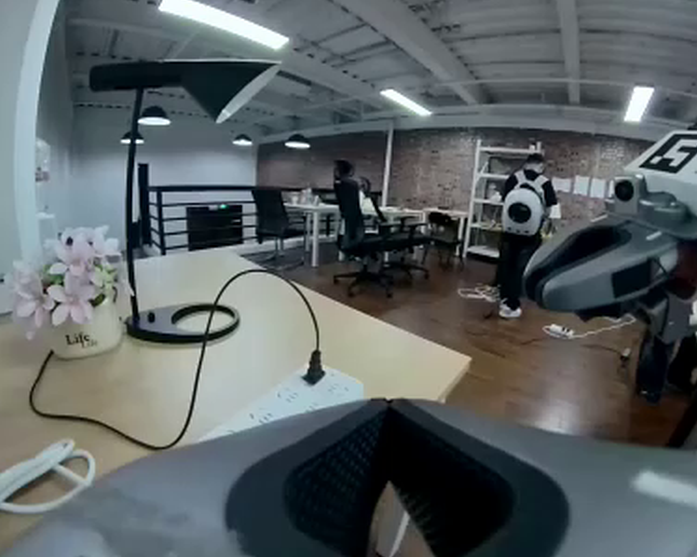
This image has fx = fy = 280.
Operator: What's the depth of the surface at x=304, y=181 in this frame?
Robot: About 209 inches.
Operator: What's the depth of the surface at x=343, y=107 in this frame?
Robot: About 183 inches.
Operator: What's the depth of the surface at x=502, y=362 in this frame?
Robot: About 65 inches.
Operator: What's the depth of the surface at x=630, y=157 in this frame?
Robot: About 109 inches.
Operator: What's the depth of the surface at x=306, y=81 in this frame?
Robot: About 154 inches.
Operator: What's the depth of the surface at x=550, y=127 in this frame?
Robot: About 133 inches.
